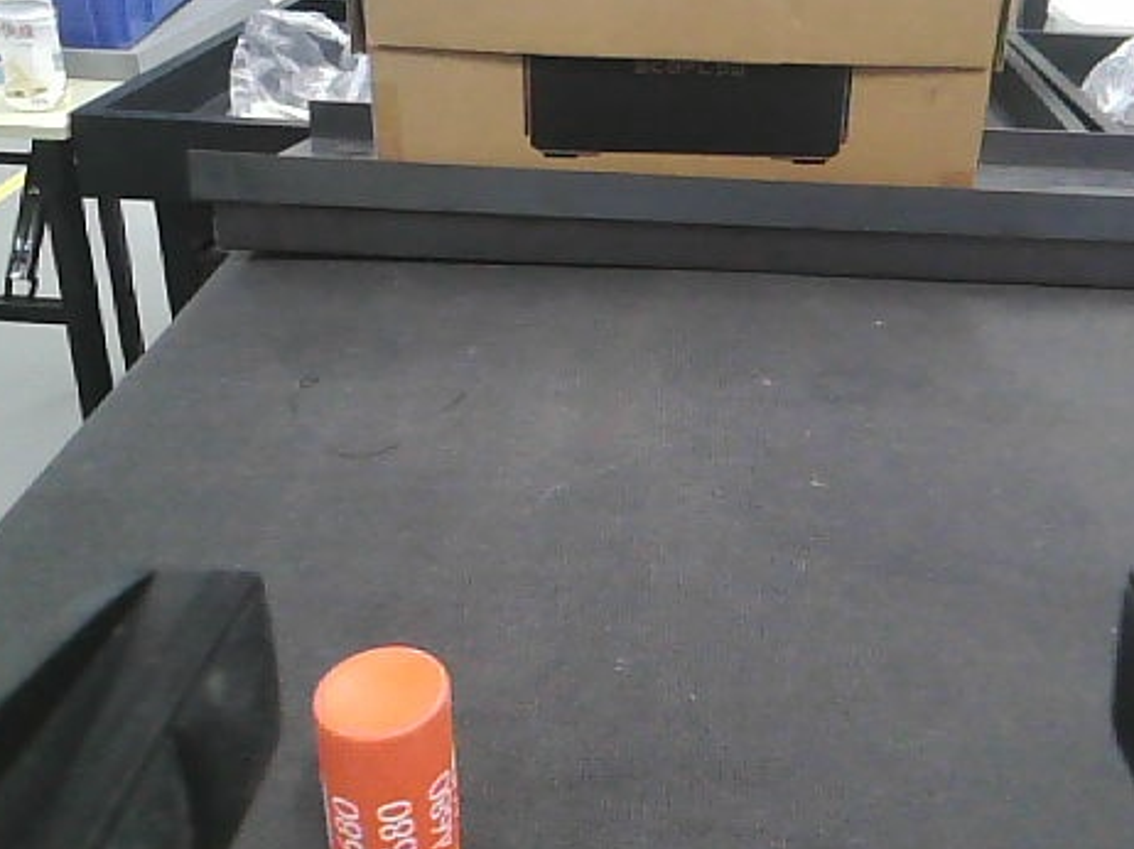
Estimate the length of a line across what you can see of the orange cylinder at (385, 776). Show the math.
Actual span ≈ 4.5 cm
Endpoints: (320, 782), (457, 771)
Span in the image = √((457 - 320)² + (782 - 771)²) = 137 px
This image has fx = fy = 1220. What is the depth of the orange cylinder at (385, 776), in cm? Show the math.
Depth = focal length × actual span / span in the image = 1220 × 4.5 / 137 = 40.1 cm
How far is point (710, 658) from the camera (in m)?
0.550
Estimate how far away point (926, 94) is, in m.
0.913
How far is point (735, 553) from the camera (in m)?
0.621
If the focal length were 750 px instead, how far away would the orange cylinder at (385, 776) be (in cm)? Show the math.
Depth = focal length × actual span / span in the image = 750 × 4.5 / 137 = 24.6 cm
